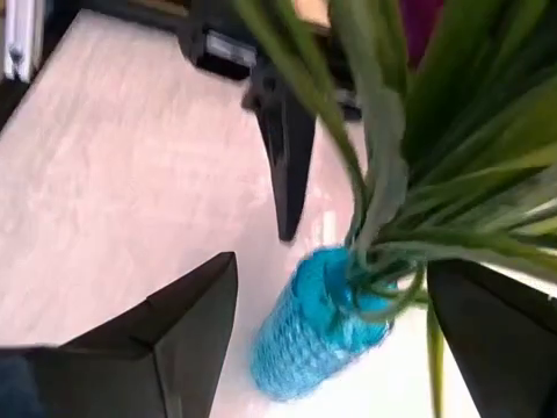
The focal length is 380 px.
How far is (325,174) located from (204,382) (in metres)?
0.301

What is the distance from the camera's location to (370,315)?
15.5cm

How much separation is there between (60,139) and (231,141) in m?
0.144

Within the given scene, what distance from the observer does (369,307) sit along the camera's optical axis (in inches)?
6.25

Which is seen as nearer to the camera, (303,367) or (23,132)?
(303,367)

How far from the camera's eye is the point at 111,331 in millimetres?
63

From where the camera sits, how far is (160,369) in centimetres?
6.0

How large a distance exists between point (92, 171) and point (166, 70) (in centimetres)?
13.7

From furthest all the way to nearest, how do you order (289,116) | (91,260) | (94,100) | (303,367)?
1. (94,100)
2. (91,260)
3. (303,367)
4. (289,116)

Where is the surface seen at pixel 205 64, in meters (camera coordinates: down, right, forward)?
(-0.071, -0.035, 0.185)

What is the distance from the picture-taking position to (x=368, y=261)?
0.131 m

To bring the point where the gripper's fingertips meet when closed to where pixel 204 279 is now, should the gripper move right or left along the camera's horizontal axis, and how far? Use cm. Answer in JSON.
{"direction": "left", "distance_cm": 3.1}

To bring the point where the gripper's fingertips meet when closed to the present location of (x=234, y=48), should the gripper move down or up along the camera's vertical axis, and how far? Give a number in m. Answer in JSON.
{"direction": "up", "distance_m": 0.089}

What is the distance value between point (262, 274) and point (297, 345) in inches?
4.86

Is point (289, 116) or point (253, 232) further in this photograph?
point (253, 232)

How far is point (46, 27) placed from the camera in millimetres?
364

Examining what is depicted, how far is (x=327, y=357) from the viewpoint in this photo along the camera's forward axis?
0.174 metres

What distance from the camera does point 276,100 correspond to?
0.171m

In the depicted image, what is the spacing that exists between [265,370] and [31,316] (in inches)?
6.27

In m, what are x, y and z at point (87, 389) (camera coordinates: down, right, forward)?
(0.020, -0.022, 0.043)

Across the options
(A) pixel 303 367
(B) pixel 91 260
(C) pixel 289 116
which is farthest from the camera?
(B) pixel 91 260

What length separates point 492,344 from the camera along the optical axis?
7.5 centimetres

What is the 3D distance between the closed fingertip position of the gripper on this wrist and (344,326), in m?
0.065

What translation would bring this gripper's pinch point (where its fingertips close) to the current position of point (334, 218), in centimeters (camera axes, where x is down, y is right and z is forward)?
(-0.9, 3.7, 23.5)

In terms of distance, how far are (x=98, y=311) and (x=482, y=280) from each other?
0.840 feet

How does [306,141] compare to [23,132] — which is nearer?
[306,141]

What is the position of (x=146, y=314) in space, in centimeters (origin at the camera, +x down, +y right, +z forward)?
(1.9, -2.4, 6.9)
